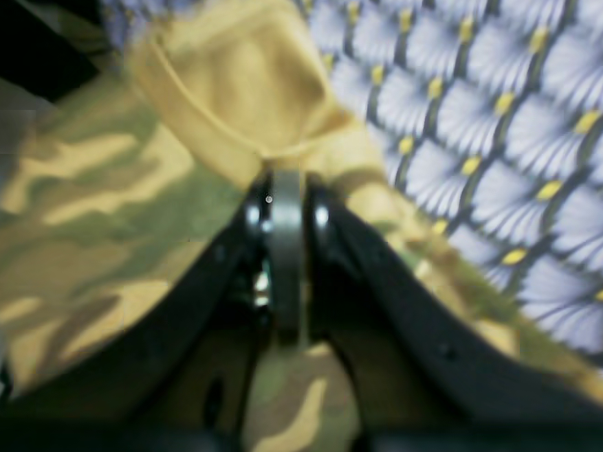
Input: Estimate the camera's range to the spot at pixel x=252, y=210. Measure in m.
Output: Looking through the camera, the spot at pixel x=252, y=210 is about 0.095 meters away.
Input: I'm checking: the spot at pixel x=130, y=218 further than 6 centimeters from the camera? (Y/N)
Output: Y
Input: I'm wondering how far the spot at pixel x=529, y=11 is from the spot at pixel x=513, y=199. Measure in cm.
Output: Straight-line distance, the spot at pixel x=513, y=199 to the spot at pixel x=529, y=11: 7.9 centimeters.
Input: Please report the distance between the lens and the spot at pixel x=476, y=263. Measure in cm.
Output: The camera is separated from the spot at pixel x=476, y=263 by 14.6 centimeters.
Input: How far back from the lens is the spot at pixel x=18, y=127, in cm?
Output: From the lens, the spot at pixel x=18, y=127 is about 125.5 centimeters away.
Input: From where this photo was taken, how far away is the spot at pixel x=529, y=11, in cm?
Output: The spot at pixel x=529, y=11 sits 15.3 centimeters from the camera.
